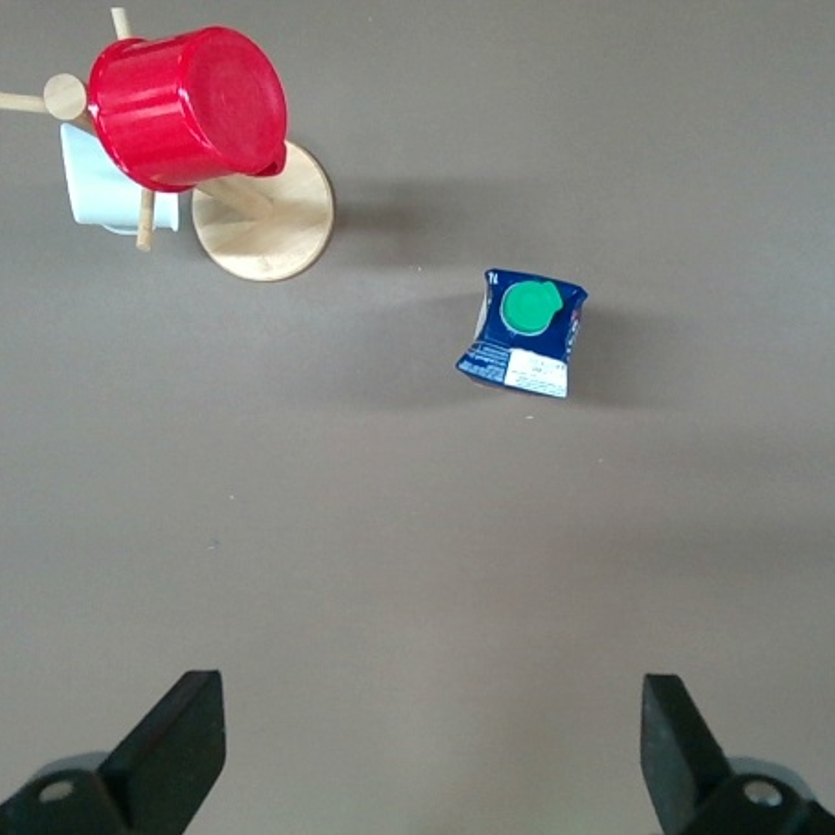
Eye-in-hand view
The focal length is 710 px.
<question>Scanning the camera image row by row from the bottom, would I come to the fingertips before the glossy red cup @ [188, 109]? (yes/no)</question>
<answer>yes</answer>
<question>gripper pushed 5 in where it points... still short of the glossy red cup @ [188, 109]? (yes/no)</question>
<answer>yes</answer>
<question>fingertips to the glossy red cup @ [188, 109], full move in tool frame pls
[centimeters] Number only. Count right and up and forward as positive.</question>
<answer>-13, 21, 18</answer>
